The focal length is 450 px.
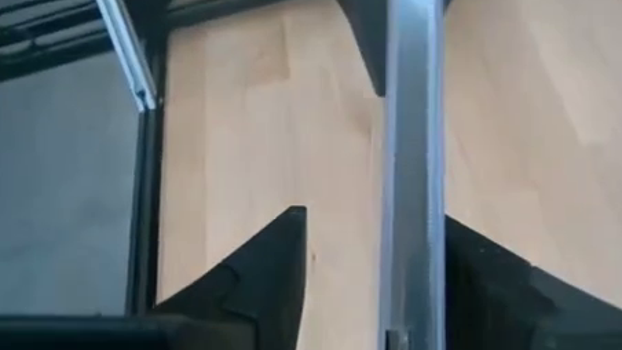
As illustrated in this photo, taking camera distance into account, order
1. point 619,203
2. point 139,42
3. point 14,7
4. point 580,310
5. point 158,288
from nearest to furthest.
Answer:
point 580,310, point 619,203, point 158,288, point 139,42, point 14,7

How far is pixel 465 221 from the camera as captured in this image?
0.354m

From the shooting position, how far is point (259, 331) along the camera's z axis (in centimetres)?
5.8

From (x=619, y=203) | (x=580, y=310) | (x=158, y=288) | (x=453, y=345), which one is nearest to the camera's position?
(x=580, y=310)

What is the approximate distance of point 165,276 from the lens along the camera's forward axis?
39.9 cm

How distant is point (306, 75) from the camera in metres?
0.447

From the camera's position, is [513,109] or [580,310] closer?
[580,310]

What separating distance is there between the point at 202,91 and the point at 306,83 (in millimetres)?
114

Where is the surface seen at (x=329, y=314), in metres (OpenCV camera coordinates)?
(0.015, 0.109, 0.351)

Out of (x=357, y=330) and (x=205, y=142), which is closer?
(x=357, y=330)

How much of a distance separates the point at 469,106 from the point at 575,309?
35.5 centimetres

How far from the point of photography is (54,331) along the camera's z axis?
0.035m

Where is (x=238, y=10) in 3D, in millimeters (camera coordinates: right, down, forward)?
(-83, -188, 502)

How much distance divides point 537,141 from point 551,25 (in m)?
0.122

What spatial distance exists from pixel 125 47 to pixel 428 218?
46.1 centimetres

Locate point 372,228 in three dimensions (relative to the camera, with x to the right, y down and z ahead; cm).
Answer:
(5.1, 4.4, 36.9)

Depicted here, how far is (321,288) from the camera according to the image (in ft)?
1.183

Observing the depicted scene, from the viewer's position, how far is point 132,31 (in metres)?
0.461

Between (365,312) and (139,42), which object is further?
(139,42)

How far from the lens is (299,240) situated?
8.9cm

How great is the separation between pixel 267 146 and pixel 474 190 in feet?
0.625

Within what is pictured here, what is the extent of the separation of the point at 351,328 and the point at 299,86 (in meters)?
0.234

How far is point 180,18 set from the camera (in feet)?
1.662
